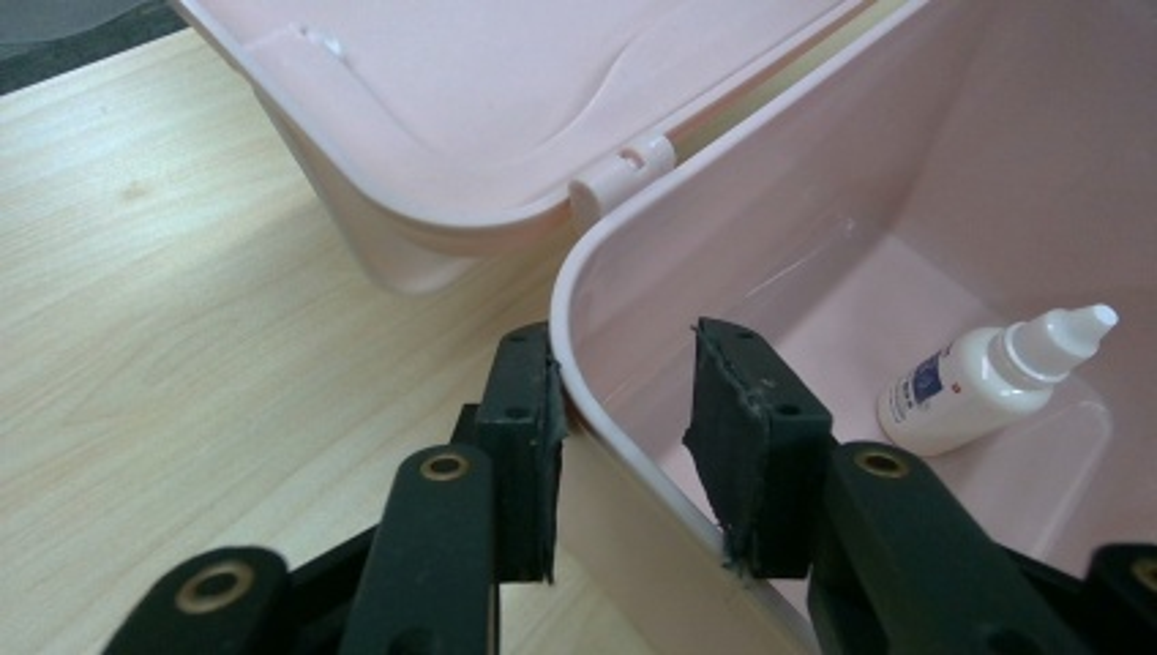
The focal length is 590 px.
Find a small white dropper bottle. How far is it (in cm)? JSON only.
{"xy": [991, 377], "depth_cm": 18.1}
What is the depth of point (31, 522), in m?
0.19
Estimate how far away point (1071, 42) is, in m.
0.19
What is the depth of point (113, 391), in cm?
20.8
